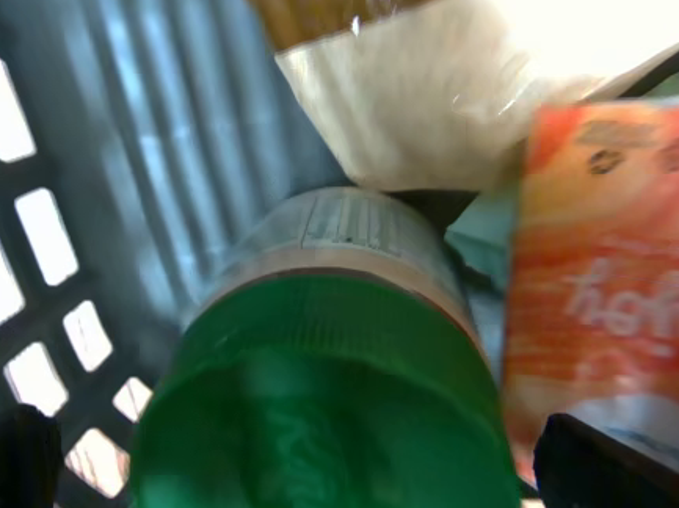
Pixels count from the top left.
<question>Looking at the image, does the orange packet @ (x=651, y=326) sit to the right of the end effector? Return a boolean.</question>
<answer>True</answer>
